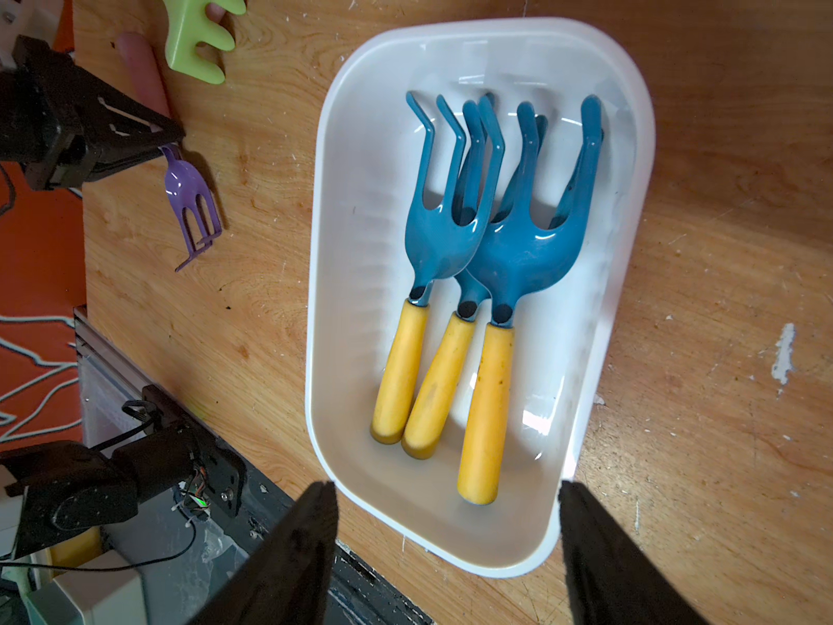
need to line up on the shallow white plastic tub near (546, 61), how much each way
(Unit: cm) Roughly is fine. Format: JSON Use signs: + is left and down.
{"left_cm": -4, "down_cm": -11}
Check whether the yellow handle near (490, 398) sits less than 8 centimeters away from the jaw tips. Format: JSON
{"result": false}
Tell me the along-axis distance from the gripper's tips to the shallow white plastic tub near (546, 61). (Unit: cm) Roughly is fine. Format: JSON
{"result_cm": 12}
